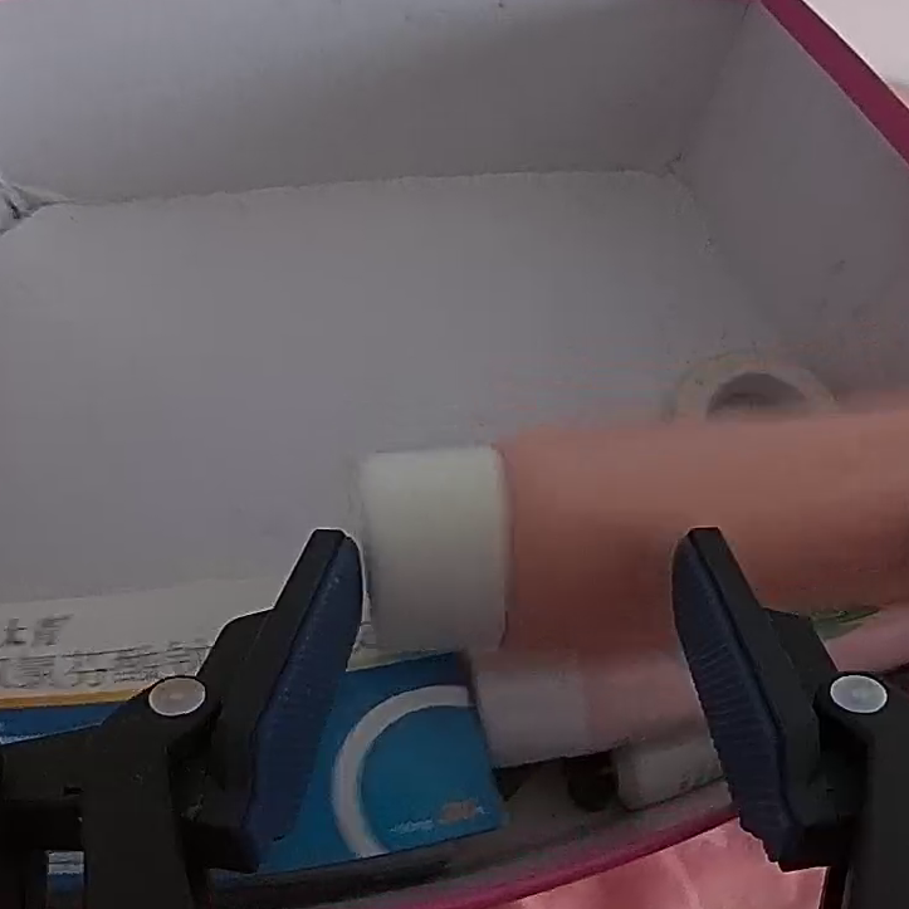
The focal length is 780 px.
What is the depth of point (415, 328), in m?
0.252
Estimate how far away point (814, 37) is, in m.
0.242
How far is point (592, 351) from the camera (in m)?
0.261
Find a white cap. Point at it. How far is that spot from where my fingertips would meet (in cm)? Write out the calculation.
Where the fingertips would meet: at (519, 551), depth ≈ 13.1 cm
White cap: at (436, 511), depth ≈ 11.5 cm
Ahead = object depth - fingertip depth = 11.5 - 13.1 = -1.6 cm
Right of the fingertips ≈ -1.2 cm
Down from the fingertips ≈ -1.0 cm
Total distance = √(ahead² + right² + down²) = √((-1.6)² + (-1.2)² + (-1.0)²) = 2.2 cm
